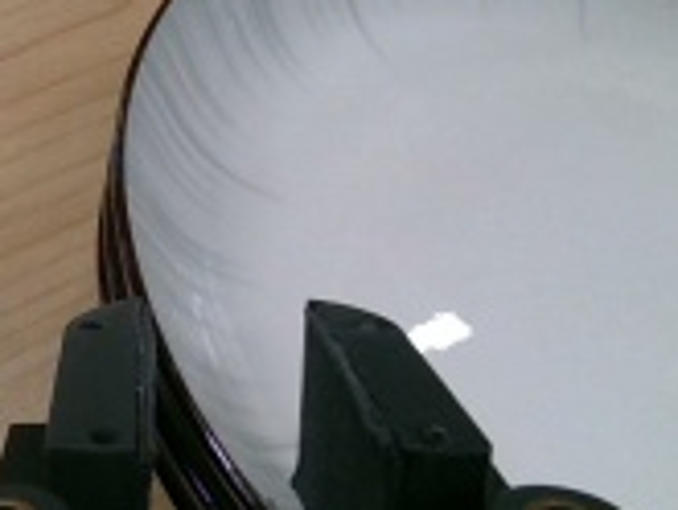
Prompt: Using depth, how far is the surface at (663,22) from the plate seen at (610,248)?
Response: 5.4 cm

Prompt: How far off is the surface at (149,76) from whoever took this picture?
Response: 13.3 cm

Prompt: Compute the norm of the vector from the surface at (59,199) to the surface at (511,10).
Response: 10.2 cm

